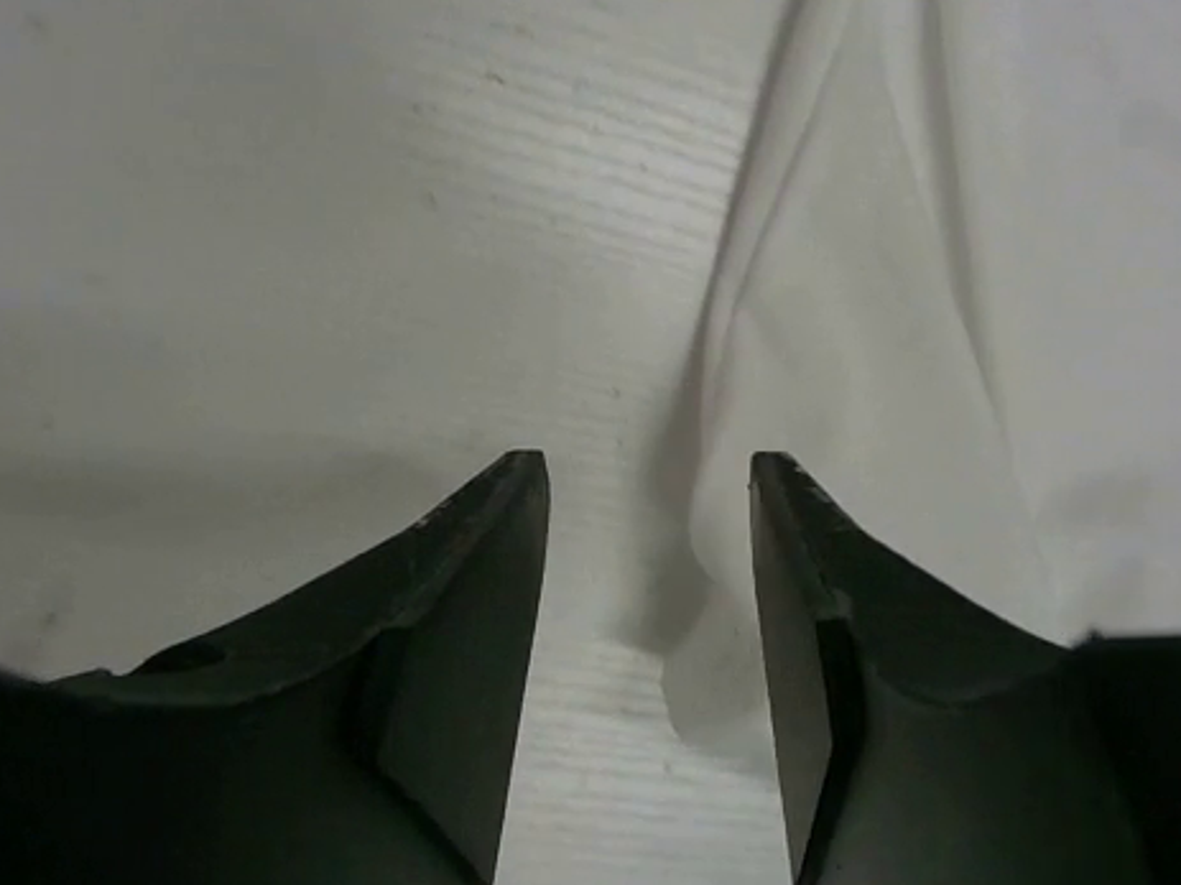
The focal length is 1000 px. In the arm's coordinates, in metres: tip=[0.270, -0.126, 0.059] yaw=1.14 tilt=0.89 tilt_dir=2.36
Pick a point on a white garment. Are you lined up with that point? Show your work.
White garment: at (1115, 274)
Where the gripper would land, going straight down: (553, 434)
Error right in the picture ≈ 0.141 m
Error up in the picture ≈ 0.032 m
Picture right, in the arm's axes = (cos(yaw), sin(yaw)) = (cos(1.14), sin(1.14)) = (0.418, 0.909)
Picture up, in the arm's axes = (-sin(yaw), cos(yaw)) = (-0.909, 0.418)
Move = error right × picture right + error up × picture up = 0.141 × (0.418, 0.909) + 0.032 × (-0.909, 0.418) = (0.030, 0.142) m
Target = tip + move = (0.270, -0.126) + (0.030, 0.142) = (0.300, 0.016) m
Length of the move = √(0.030² + 0.142²) = 0.145 m
Lined up (within 0.02 m)? 0.145 ≥ 0.02, so no
